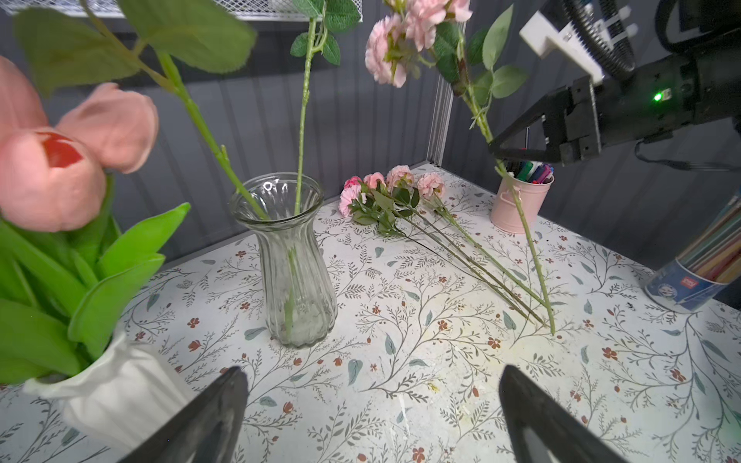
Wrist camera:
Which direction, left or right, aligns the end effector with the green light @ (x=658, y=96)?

right

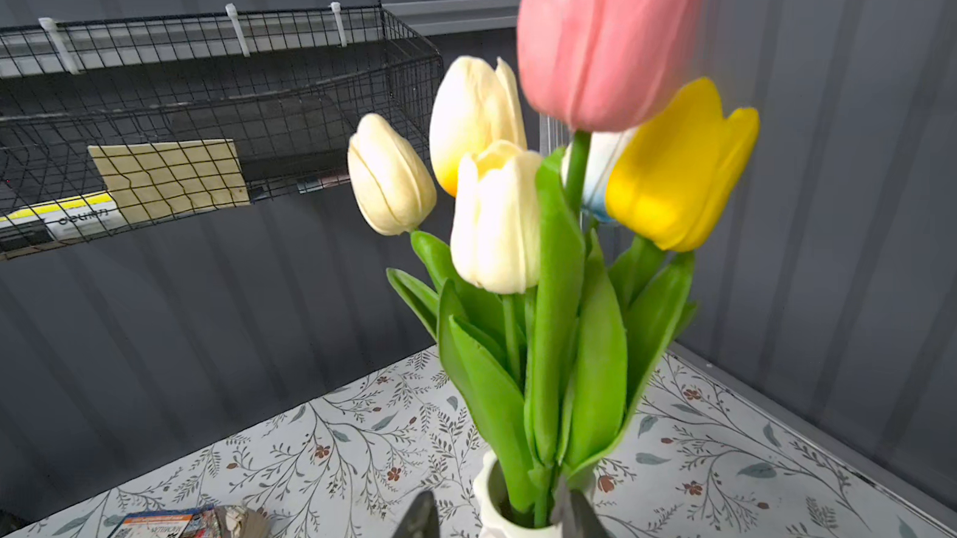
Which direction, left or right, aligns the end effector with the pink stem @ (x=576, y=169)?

right

